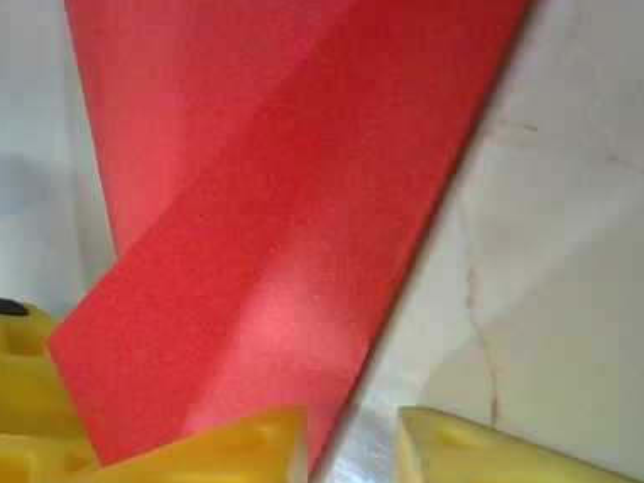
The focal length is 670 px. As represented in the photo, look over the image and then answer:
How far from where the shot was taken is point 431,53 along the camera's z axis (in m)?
0.067

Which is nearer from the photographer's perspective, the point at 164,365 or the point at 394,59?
the point at 394,59

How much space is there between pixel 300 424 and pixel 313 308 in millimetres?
17

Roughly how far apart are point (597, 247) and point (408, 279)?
0.085 feet

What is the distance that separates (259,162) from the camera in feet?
0.301

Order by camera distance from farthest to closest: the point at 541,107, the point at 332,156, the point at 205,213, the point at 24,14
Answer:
the point at 24,14, the point at 205,213, the point at 332,156, the point at 541,107

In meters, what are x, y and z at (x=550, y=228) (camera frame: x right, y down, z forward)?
(0.023, -0.001, 0.066)

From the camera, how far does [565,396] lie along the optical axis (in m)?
0.072

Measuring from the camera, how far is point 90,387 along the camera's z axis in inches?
5.27

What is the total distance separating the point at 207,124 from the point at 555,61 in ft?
0.187

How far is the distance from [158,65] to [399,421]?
0.065m

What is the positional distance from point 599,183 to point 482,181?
0.042 ft

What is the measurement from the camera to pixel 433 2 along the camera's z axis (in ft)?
0.212

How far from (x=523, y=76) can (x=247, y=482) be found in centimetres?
5.0

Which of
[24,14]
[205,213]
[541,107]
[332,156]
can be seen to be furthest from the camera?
[24,14]

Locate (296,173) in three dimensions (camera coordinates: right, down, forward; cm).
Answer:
(-0.3, -0.9, 8.7)

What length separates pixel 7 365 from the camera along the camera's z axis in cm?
15.1

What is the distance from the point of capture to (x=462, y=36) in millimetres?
64

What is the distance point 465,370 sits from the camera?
0.081 m

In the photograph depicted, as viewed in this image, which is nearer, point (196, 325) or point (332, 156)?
point (332, 156)

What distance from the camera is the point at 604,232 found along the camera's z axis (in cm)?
6.2

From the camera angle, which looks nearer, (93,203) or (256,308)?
(256,308)

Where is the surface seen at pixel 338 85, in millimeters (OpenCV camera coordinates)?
(2, -18, 77)
